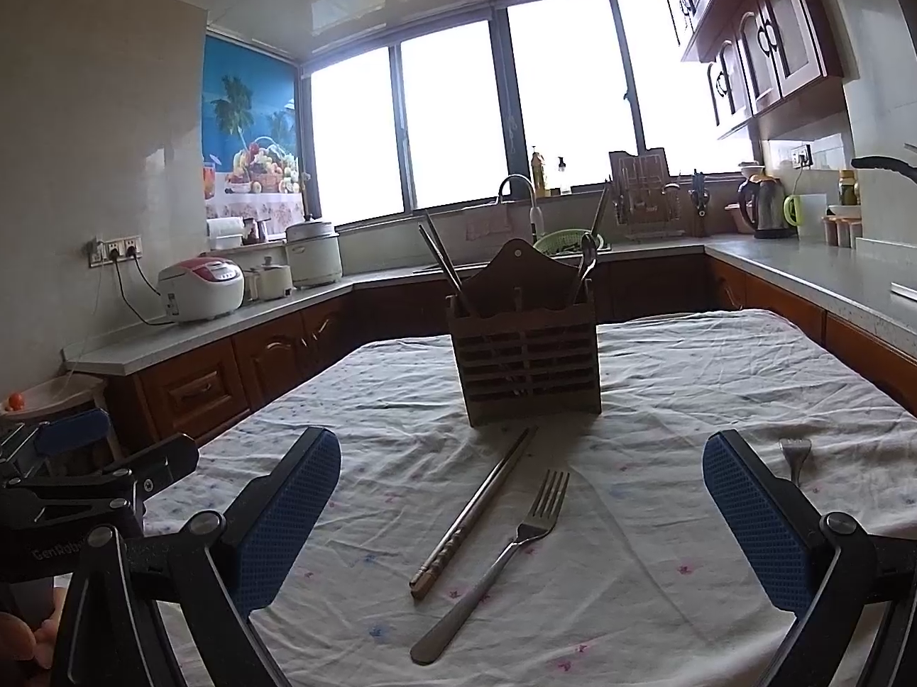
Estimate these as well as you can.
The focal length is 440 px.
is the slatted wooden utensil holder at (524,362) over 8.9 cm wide Yes
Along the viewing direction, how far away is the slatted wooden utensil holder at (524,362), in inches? Approx. 17.2 in
